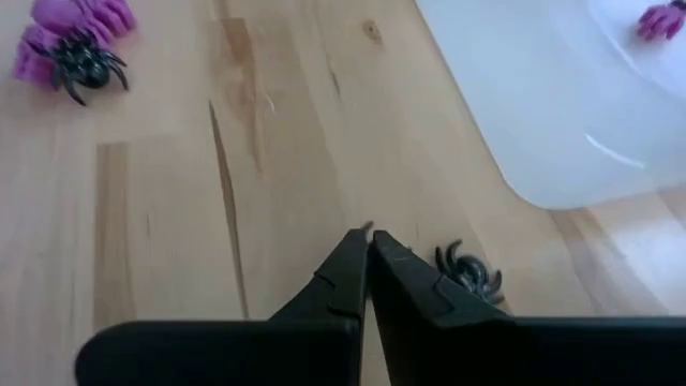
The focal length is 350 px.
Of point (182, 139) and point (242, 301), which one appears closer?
point (242, 301)

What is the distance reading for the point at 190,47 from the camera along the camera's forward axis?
0.524ft

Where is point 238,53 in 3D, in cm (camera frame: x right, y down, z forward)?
(-4.7, -6.5, 16.1)

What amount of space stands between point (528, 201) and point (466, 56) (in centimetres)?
8.1

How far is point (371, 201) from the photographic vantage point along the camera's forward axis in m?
0.132

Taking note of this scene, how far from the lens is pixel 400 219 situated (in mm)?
130

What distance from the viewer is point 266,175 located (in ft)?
0.437

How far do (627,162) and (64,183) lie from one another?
8.98 inches

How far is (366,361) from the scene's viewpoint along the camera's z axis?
0.107m

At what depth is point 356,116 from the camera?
15.0 centimetres

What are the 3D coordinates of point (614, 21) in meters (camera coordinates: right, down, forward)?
(0.160, -0.099, 0.200)

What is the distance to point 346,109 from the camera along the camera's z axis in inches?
5.98

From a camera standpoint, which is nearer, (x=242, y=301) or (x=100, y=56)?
(x=242, y=301)

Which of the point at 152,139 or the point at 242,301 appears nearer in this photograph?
the point at 242,301

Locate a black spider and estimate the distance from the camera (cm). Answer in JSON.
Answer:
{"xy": [471, 272], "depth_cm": 11.9}

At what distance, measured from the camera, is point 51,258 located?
11.2cm

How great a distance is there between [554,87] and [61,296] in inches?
8.62

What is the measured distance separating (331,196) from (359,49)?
0.082m
